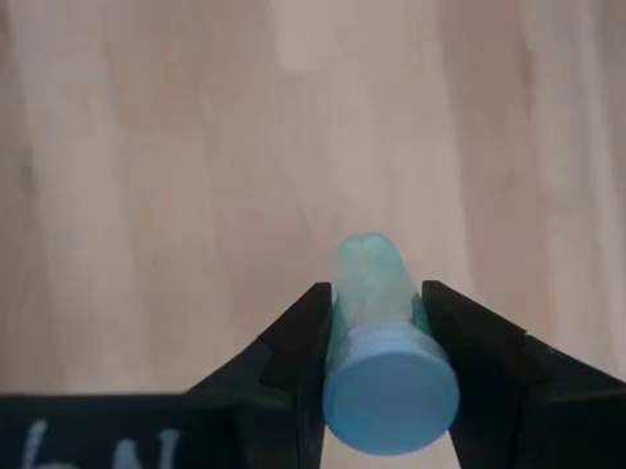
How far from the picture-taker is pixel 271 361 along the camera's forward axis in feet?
0.214

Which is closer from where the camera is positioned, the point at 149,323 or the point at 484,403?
the point at 484,403

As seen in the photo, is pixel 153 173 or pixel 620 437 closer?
pixel 620 437

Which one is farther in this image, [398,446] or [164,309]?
[164,309]

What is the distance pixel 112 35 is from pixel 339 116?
13.5 cm

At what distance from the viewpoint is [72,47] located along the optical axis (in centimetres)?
24.0

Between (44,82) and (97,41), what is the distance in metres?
0.037

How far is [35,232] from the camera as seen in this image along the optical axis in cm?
24.0

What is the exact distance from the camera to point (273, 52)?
0.786 ft

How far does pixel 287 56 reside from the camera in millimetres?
240

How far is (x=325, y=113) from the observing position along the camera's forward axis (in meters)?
0.239

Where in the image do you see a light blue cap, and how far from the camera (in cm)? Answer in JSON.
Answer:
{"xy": [384, 378], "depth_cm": 7.2}

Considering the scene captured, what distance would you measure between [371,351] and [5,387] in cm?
25.5

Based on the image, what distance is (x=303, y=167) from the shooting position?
0.785 feet

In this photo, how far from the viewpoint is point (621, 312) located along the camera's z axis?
0.237 m

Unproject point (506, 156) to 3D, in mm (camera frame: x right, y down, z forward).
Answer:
(115, -46, 238)

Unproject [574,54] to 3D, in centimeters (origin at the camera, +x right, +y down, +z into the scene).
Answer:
(15.8, -10.9, 23.8)

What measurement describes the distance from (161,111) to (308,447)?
0.705 ft
